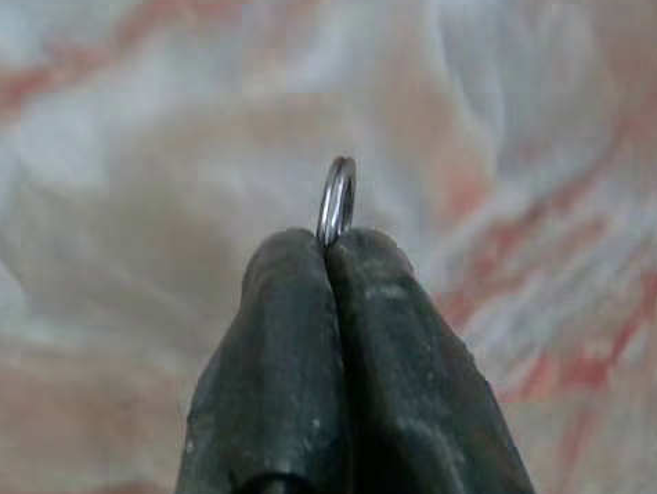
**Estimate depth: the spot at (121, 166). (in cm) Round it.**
18cm.

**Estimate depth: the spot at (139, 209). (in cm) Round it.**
20cm.

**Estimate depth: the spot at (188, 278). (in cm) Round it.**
22cm.

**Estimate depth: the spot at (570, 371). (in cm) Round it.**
37cm.

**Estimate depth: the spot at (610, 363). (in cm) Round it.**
38cm.

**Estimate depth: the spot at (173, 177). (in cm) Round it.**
19cm.

